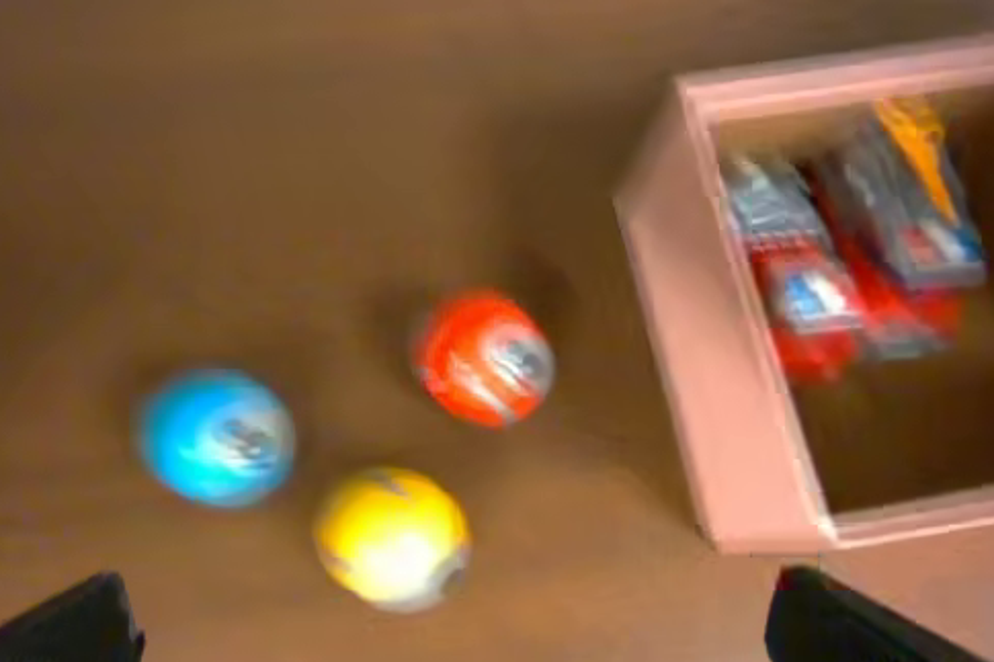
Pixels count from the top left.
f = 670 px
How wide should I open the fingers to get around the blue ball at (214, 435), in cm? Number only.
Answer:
6.6
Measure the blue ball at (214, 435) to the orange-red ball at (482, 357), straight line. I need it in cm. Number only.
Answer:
12.0
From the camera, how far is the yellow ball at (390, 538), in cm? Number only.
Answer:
27.2
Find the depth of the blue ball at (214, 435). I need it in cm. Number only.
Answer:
28.1
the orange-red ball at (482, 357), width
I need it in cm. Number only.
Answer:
6.6
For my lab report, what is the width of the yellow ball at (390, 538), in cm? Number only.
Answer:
6.4
